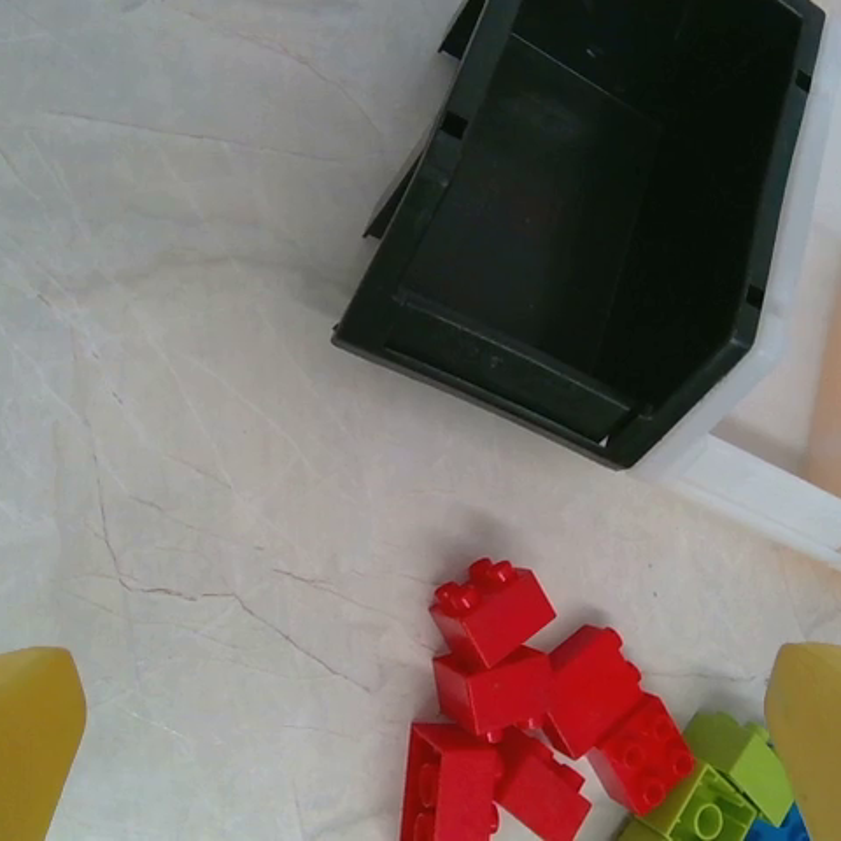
Relative to the gripper's fingertips, the more distant of the red lego at (643, 757) and the black bin at (577, 228) is the black bin.
In image terms, the vertical direction the black bin at (577, 228) must move to reach the longer lime green brick at (736, 749) is down.
The photo shows the black bin at (577, 228), relative to the longer lime green brick at (736, 749), on the left.
